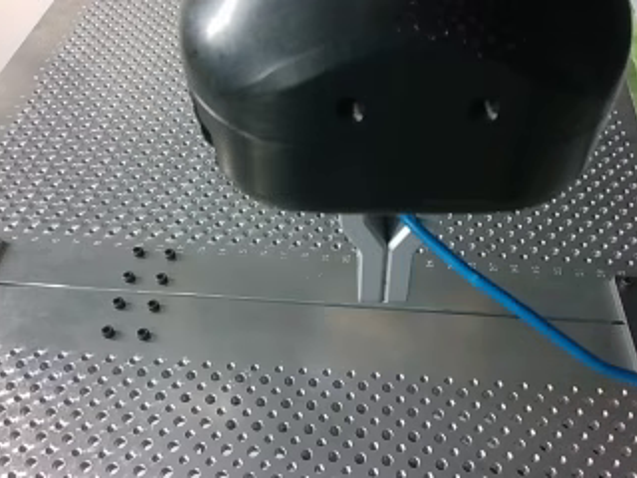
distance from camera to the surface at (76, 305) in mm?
roughly 541 mm
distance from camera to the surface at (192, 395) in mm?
roughly 481 mm
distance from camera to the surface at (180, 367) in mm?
roughly 498 mm
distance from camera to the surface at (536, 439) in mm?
roughly 454 mm
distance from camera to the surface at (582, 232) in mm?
roughly 597 mm
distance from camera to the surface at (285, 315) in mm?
roughly 533 mm
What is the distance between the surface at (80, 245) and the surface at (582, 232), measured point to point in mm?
roughly 491 mm
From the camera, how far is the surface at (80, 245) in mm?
roughly 589 mm
